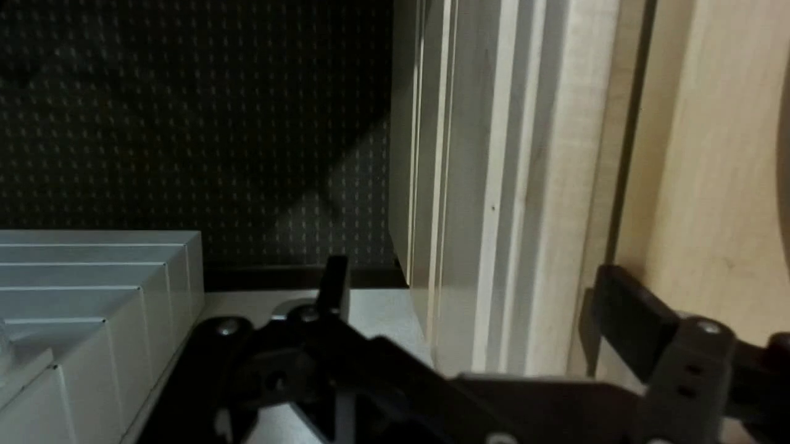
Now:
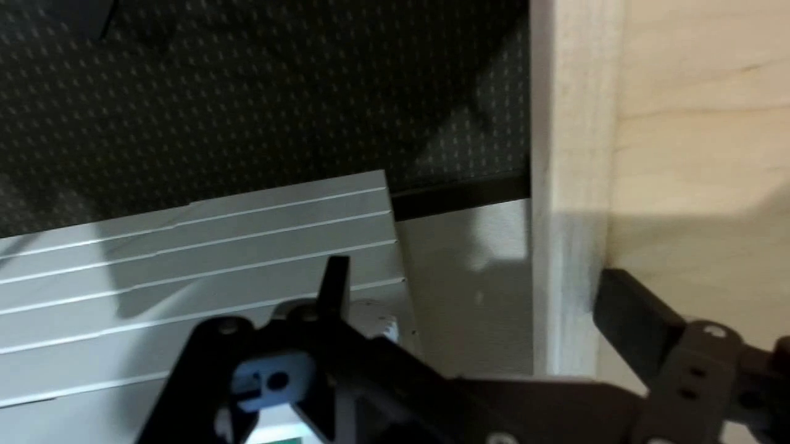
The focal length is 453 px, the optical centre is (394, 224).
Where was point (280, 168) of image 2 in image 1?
[120, 220]
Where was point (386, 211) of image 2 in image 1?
[163, 263]
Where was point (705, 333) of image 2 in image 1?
on the gripper
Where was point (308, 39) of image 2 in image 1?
[170, 103]
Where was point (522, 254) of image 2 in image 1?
hidden
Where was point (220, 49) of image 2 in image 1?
[80, 96]
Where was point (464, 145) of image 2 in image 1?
[313, 231]
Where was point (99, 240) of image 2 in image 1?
out of view
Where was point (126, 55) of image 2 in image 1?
out of view
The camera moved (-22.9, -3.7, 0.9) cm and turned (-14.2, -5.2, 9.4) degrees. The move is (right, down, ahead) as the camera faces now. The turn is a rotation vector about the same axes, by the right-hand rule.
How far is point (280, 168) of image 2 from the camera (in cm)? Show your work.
Same point in image 1: (120, 220)
Lens distortion: small
Without the rotation = (120, 220) rotated by (14.2, 5.2, -9.4) degrees = (162, 150)
Parallax in x = 162 − 280 = -118 px
Pixels from centre = 162 − 394 = -232 px
Depth = (focal length × move right − pixels from centre × move ahead) / parallax = (453 × (-22.9) − (-232) × 0.9) / (-118) = (-10373.7 − (-208.8)) / (-118) = -10164.9 / (-118) = 86.1 cm
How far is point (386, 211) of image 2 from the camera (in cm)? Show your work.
Same point in image 1: (163, 263)
Lens distortion: small
Without the rotation = (163, 263) rotated by (14.2, 5.2, -9.4) degrees = (213, 184)
Parallax in x = 213 − 386 = -173 px
Pixels from centre = 213 − 394 = -181 px
Depth = (focal length × move right − pixels from centre × move ahead) / parallax = (453 × (-22.9) − (-181) × 0.9) / (-173) = (-10373.7 − (-162.9)) / (-173) = -10210.8 / (-173) = 59.0 cm
